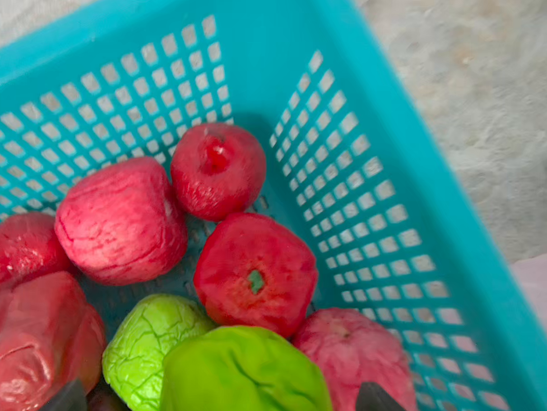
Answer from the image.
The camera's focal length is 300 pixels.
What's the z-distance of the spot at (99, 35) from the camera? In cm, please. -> 12.9
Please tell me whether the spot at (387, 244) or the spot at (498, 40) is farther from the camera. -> spot at (498, 40)
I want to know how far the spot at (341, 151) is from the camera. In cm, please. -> 15.7
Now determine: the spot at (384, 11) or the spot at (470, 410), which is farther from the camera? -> spot at (384, 11)
